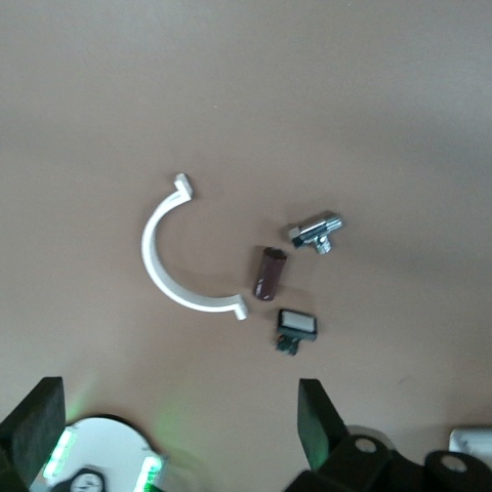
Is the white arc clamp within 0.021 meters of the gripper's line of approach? Nope
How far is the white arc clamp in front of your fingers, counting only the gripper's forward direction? About 0.350 meters
